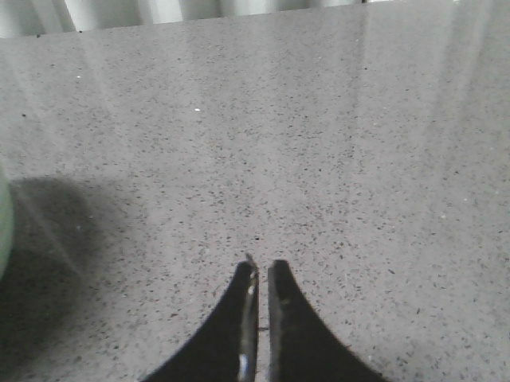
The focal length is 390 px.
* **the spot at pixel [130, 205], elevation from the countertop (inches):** 0
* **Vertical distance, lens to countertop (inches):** 8
